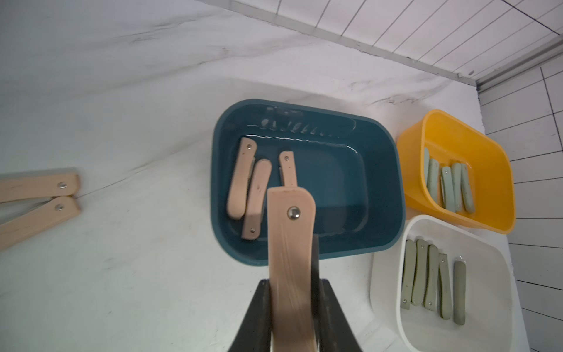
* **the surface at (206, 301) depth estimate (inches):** 8.8
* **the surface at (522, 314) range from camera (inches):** 17.5
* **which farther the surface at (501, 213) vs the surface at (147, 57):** surface at (501, 213)
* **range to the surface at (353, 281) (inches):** 11.6
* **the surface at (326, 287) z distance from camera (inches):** 3.4
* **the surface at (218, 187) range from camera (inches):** 7.6
